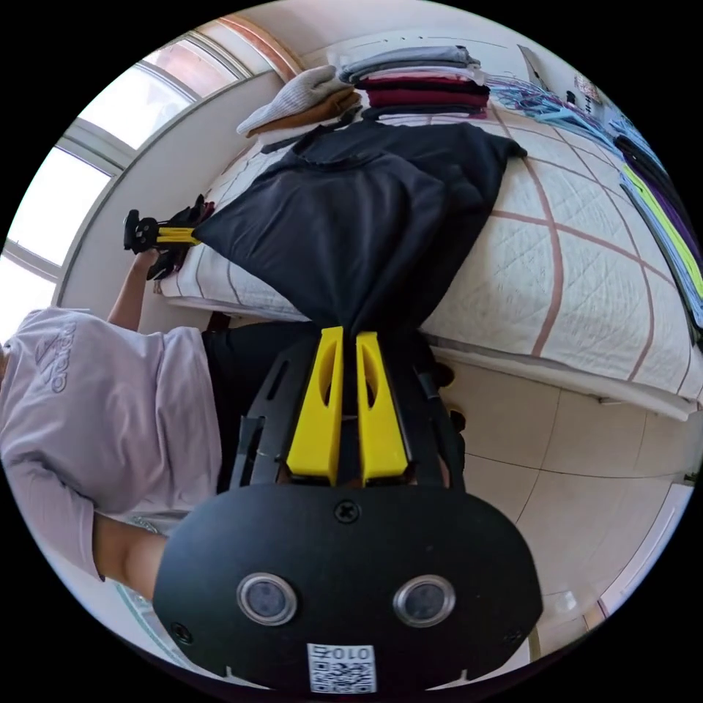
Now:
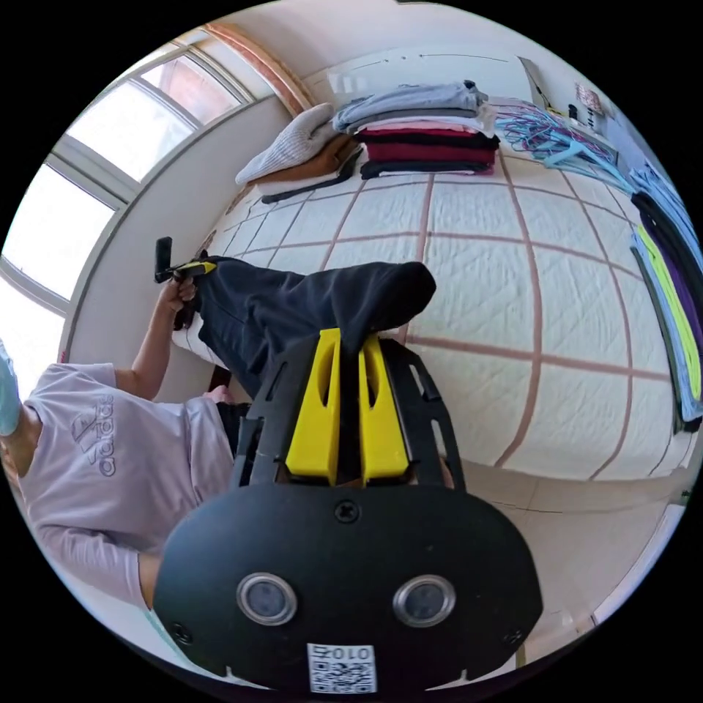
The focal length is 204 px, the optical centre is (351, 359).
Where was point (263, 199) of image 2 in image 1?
[263, 149]
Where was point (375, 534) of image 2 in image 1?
on the gripper
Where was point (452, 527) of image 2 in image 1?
on the gripper
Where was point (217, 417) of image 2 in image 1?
[199, 340]
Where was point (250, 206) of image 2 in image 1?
[248, 159]
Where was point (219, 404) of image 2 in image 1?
[203, 332]
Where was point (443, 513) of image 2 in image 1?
on the gripper
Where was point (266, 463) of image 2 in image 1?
on the gripper
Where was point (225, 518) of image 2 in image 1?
on the gripper
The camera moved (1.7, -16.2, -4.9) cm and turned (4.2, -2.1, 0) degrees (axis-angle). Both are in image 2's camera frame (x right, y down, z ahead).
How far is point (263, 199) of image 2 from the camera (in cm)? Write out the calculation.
Match in image 1: (263, 149)
Lens distortion: too large to triangulate
Estimated depth ≈ 63.8 cm
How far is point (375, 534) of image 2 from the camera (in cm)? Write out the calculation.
Match in image 1: it moves with the camera, so can't triangulate
Estimated depth ≈ 4.0 cm
